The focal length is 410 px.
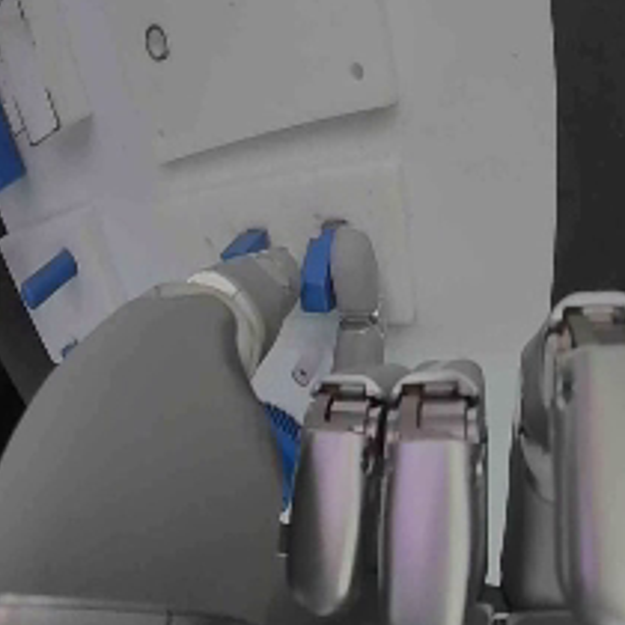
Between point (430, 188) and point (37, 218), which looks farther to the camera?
point (37, 218)

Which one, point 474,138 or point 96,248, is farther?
point 96,248

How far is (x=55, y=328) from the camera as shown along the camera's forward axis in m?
0.278

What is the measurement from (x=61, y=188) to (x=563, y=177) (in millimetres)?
261

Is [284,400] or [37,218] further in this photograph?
[37,218]

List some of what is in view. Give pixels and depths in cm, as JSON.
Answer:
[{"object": "small blue peg", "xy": [319, 275], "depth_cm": 13.7}]

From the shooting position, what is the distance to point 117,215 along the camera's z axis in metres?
0.206

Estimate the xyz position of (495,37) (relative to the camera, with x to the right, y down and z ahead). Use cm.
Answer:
(5.5, -6.4, 10.2)

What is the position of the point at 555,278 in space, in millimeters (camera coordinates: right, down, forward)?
(87, -10, 130)

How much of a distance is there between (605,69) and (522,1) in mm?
31

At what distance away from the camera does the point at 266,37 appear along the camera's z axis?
0.122 metres

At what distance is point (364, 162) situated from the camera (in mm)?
134

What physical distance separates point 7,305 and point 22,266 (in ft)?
0.474

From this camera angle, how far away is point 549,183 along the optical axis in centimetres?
11.4

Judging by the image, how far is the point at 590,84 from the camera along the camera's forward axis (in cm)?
10.0

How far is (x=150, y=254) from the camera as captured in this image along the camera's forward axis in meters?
0.207

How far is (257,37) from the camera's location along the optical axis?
12.3 cm
